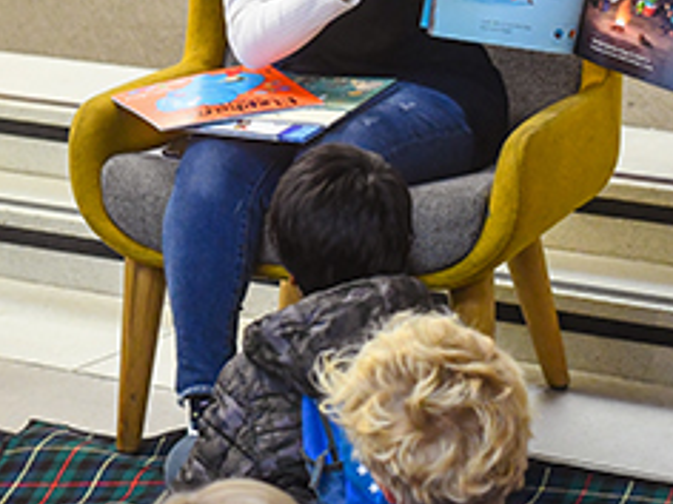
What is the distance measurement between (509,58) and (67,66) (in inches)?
52.7

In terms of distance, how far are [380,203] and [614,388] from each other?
1061 millimetres

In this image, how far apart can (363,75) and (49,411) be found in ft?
2.54

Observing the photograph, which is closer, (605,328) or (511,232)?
(511,232)

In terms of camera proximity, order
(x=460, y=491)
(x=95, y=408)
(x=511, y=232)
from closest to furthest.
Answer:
(x=460, y=491)
(x=511, y=232)
(x=95, y=408)

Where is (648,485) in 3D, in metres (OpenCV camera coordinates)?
(0.46, 0.34, 3.17)

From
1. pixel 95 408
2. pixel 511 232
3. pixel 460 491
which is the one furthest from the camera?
pixel 95 408

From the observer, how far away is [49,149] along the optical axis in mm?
4169

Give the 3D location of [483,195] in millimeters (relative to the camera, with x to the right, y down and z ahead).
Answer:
(203, -79, 2972)

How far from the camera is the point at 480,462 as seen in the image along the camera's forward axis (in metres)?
1.91

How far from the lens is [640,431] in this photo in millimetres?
3374

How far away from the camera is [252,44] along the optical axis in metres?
3.10

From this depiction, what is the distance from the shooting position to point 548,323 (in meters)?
3.42

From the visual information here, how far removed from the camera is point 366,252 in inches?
103

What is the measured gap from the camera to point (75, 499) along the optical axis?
3.14m

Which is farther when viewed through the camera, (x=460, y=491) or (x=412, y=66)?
(x=412, y=66)

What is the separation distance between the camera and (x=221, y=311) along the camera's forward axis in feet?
9.80

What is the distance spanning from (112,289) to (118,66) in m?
0.75

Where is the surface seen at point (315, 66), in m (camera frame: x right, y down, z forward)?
(-0.03, -0.28, 3.27)

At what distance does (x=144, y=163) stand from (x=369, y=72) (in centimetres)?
38

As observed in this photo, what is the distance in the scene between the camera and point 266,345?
8.35 ft

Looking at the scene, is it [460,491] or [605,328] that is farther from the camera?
[605,328]

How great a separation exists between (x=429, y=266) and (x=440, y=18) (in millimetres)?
391
